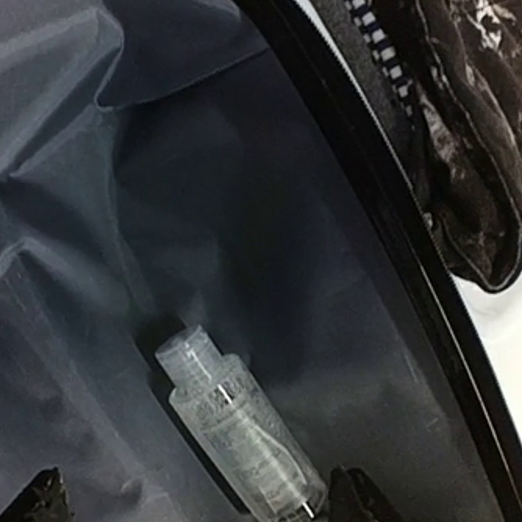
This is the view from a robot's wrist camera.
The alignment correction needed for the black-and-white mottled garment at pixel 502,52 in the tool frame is 17 cm right and 6 cm up.
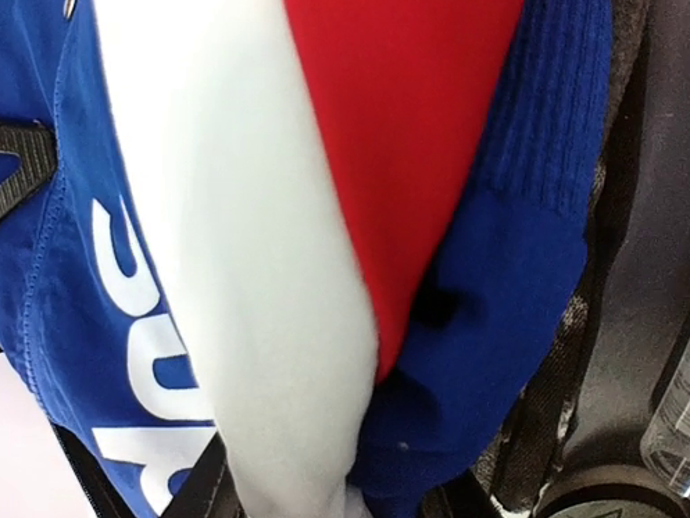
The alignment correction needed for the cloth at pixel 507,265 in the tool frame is 2 cm right and 5 cm up.
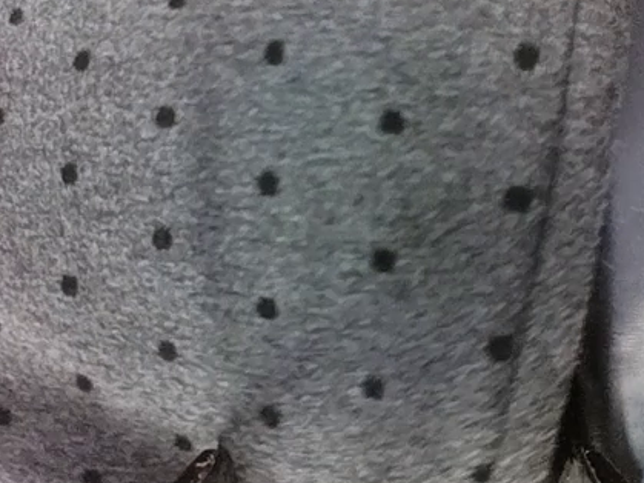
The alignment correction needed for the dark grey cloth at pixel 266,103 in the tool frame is 2 cm left and 6 cm up.
